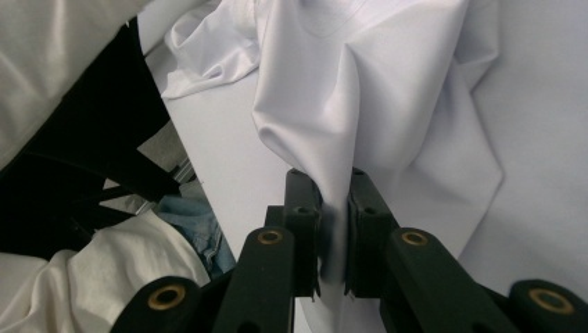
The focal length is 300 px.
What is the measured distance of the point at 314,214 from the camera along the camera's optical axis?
0.08 metres

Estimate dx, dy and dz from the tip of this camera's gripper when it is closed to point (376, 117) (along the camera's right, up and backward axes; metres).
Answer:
(0.025, 0.027, -0.012)

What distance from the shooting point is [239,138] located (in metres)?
0.21

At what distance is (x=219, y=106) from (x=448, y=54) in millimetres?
175

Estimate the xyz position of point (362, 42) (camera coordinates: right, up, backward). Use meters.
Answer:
(0.030, 0.054, -0.131)

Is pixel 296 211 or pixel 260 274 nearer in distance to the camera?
pixel 260 274

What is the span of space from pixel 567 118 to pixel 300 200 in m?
0.10

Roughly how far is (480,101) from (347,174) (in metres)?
0.06

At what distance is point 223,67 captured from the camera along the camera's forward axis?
0.25 metres

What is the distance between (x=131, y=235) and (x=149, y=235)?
0.061 feet

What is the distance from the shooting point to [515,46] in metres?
0.13

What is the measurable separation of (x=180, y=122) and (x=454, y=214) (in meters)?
0.23

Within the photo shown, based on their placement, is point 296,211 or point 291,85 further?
point 291,85

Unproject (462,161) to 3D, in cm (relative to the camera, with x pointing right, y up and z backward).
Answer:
(6.4, 0.2, -11.4)

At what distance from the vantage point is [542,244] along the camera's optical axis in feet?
0.33

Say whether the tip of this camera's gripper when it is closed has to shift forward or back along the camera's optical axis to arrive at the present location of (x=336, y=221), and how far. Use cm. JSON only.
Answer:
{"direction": "back", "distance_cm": 2.4}

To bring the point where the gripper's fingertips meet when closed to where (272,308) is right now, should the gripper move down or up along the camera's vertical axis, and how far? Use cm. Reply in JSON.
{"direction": "down", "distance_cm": 1.8}

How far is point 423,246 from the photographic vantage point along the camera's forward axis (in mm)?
66

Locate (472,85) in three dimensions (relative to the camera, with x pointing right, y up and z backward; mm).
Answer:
(74, 33, -123)

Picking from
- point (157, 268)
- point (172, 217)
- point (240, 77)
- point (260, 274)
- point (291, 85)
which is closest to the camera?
point (260, 274)

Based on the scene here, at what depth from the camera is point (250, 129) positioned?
211mm

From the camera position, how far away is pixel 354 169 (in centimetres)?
11.4

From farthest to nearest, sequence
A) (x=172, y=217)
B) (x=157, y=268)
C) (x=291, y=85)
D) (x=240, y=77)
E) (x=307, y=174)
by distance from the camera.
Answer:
(x=172, y=217)
(x=157, y=268)
(x=240, y=77)
(x=291, y=85)
(x=307, y=174)

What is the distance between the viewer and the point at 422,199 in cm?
12.5

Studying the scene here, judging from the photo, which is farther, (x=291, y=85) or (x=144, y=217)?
(x=144, y=217)

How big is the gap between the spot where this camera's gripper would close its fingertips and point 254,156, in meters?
0.10
